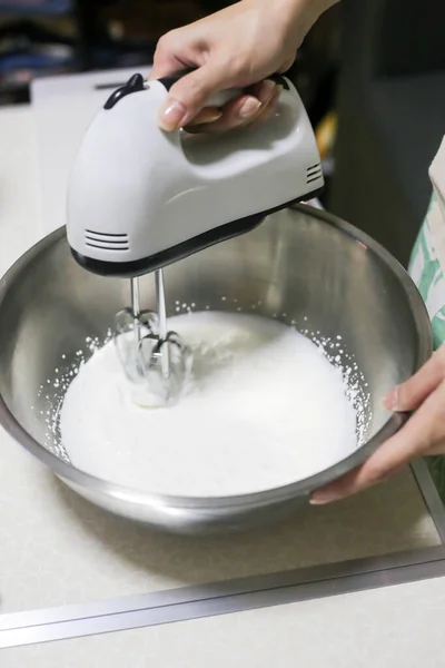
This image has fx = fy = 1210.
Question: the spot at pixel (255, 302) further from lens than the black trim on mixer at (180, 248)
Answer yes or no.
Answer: yes

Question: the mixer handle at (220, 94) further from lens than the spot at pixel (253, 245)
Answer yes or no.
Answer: no

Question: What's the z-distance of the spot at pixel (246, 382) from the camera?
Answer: It's about 95.9 cm away.

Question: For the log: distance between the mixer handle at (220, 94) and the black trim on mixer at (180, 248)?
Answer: Close to 11.1 cm.

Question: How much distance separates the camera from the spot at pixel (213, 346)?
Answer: 99.4 cm.

